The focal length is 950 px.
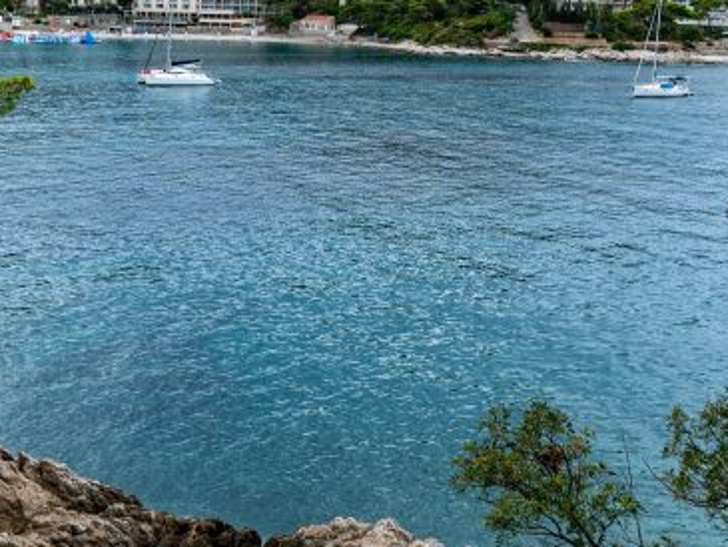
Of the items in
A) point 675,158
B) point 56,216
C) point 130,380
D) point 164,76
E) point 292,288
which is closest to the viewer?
point 130,380

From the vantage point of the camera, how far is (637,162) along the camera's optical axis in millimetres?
47782

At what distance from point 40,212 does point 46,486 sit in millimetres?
20557

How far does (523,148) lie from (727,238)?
18.5 m

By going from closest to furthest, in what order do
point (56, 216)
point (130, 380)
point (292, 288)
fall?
point (130, 380) → point (292, 288) → point (56, 216)

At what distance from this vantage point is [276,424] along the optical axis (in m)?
20.1

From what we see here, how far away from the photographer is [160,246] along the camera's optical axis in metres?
31.7

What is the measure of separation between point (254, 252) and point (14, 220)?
9.25 m

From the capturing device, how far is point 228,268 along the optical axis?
29.7 meters

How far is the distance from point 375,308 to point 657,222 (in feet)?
48.5

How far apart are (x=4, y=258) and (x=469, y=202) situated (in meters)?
18.3

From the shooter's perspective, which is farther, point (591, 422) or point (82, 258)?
point (82, 258)

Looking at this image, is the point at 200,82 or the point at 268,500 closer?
the point at 268,500

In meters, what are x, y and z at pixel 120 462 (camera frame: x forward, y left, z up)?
(18.49, 4.58, -3.42)

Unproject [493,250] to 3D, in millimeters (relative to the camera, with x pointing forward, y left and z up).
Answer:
(32490, -4364, 917)

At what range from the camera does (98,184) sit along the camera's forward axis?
131 ft

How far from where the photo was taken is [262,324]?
25294 mm

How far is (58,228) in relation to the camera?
109 ft

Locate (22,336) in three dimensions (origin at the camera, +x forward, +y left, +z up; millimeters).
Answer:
(23867, 8439, -1436)

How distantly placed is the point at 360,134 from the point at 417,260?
24.0 meters

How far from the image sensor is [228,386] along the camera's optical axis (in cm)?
2158

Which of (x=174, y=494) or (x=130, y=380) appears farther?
(x=130, y=380)

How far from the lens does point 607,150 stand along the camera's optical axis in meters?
51.2
